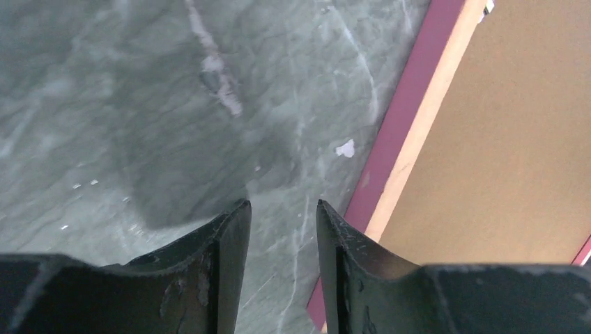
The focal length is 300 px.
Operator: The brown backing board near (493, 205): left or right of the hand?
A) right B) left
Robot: A
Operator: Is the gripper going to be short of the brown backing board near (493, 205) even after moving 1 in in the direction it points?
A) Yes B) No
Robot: A
